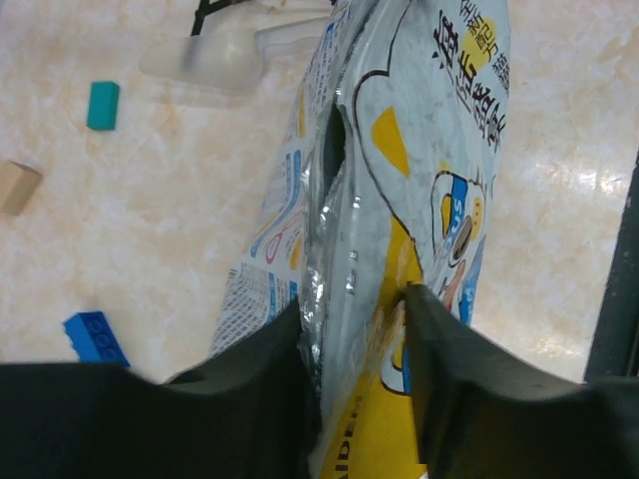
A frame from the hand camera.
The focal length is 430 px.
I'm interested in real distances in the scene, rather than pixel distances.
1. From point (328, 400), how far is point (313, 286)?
3 cm
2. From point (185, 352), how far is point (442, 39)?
37 cm
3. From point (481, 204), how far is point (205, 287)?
30 cm
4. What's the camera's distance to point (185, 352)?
43 cm
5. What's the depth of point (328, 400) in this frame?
11 cm
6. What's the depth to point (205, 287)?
44 cm
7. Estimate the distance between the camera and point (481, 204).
22 cm
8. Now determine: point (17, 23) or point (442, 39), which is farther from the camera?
point (17, 23)
